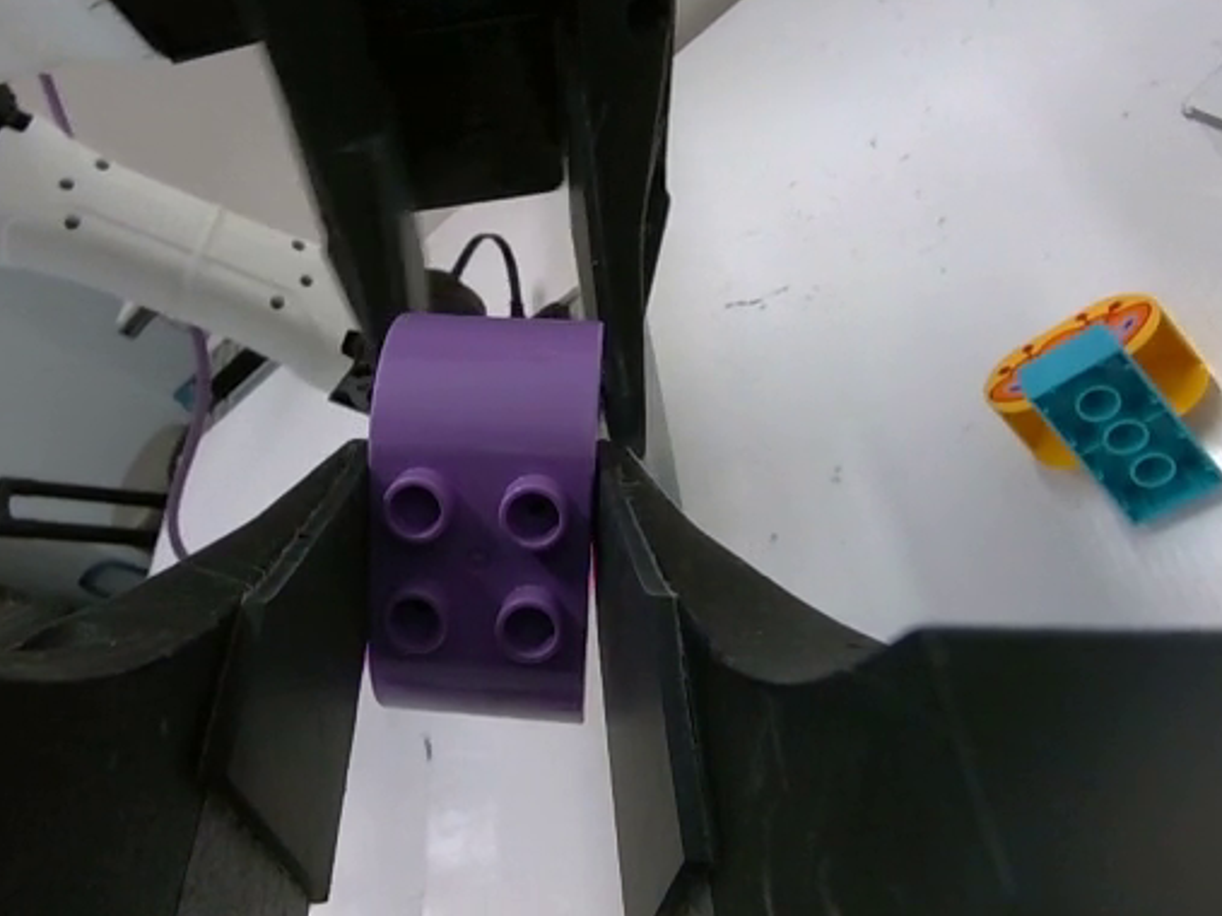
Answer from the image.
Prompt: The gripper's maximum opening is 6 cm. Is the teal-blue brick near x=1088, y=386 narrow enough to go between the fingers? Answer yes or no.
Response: Yes

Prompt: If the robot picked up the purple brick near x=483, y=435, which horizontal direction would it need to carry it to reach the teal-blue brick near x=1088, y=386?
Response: Right

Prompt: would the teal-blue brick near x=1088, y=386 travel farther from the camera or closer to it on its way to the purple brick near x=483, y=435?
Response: Closer

